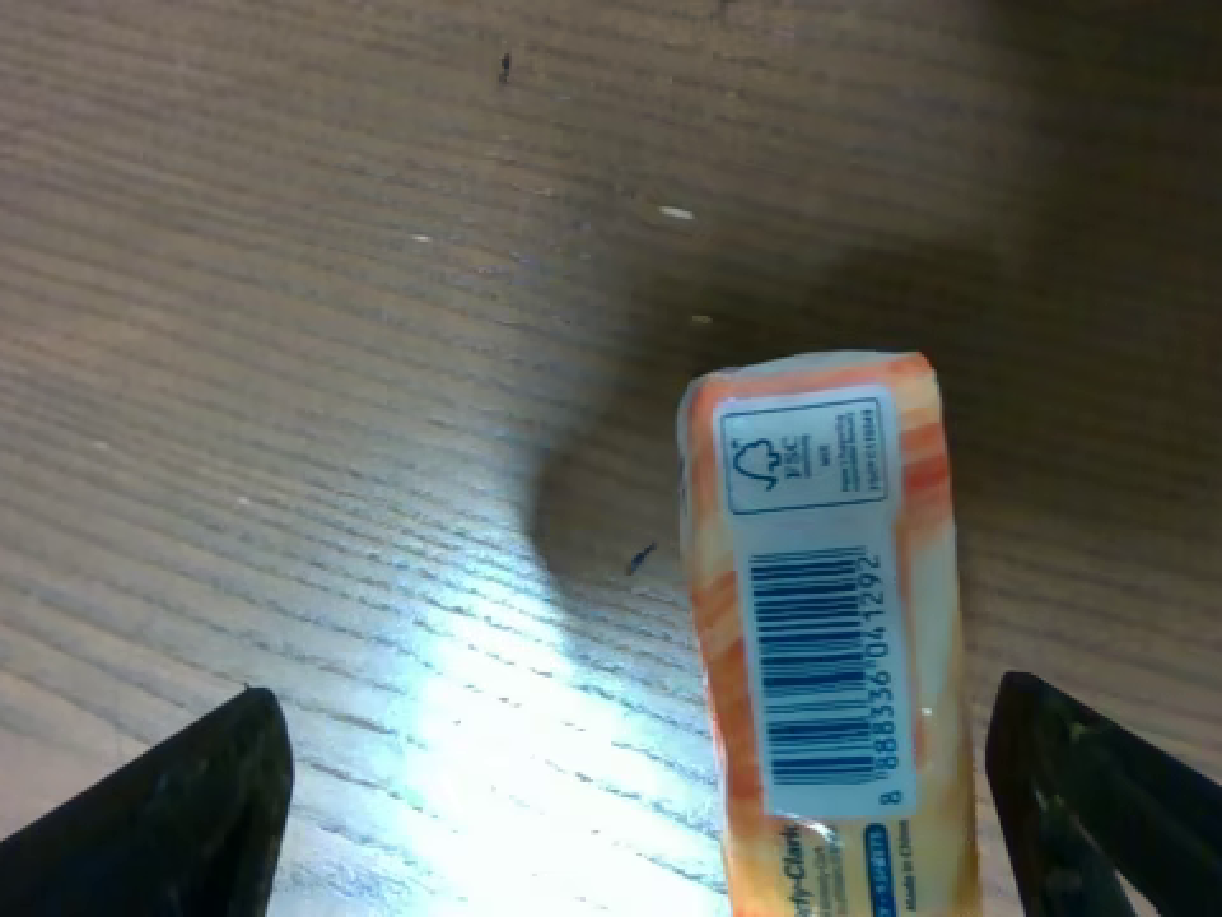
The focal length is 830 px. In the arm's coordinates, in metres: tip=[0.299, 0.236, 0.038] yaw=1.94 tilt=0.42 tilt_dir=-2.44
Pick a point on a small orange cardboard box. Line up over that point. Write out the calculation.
Small orange cardboard box: pixel (826, 638)
Spot straight below the gripper: (664, 647)
Offset right in the picture ≈ 0.022 m
Offset up in the picture ≈ 0.016 m
Picture right, in the arm's axes = (cos(yaw), sin(yaw)) = (cos(1.94), sin(1.94)) = (-0.361, 0.933)
Picture up, in the arm's axes = (-sin(yaw), cos(yaw)) = (-0.933, -0.361)
Move = offset right × picture right + offset up × picture up = 0.022 × (-0.361, 0.933) + 0.016 × (-0.933, -0.361) = (-0.023, 0.015) m
Goal = tip + move = (0.299, 0.236) + (-0.023, 0.015) = (0.276, 0.251) m
Length of the move = √((-0.023)² + 0.015²) = 0.027 m
Lined up before moving (within 0.02 m)? 0.027 ≥ 0.02, so no
